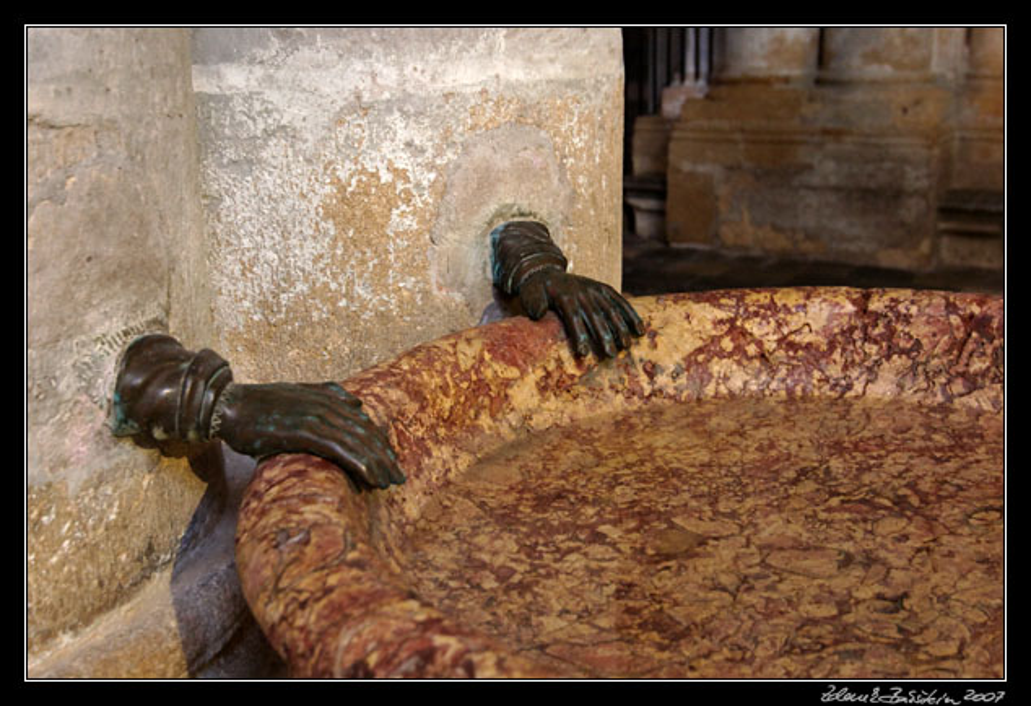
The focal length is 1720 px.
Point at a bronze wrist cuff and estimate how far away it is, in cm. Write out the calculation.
Location: (168, 391)
Edge pixels: (113, 407), (231, 371)
Span in the image = sqrt((231 - 113)**2 + (407 - 371)**2) = 123 px
Real span ~ 11.0 cm
Distance = focal length * real span / span in the image = 1720 * 11.0 / 123 = 153.8 cm
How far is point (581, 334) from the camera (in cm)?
170.7
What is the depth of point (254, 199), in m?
1.821
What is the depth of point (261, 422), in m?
1.463
